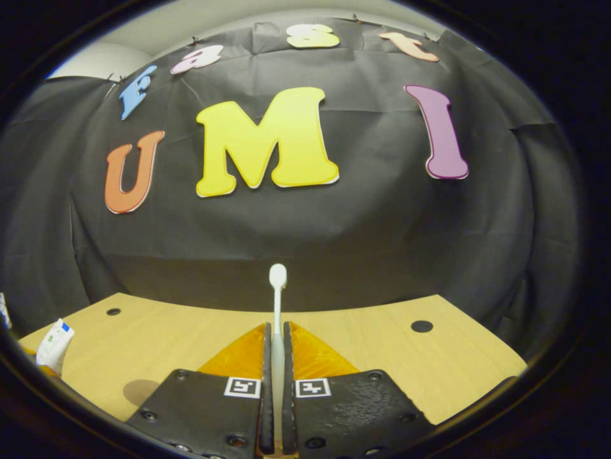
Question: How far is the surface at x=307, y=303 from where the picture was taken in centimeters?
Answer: Around 49.8 cm.

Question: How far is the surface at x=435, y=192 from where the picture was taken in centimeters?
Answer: Around 41.6 cm.

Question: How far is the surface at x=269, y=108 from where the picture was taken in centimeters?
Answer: Around 43.4 cm.

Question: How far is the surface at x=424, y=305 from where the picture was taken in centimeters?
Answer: Around 46.4 cm.

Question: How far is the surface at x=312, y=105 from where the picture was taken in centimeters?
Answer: Around 42.6 cm.

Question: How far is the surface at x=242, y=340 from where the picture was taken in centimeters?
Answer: Around 10.6 cm.

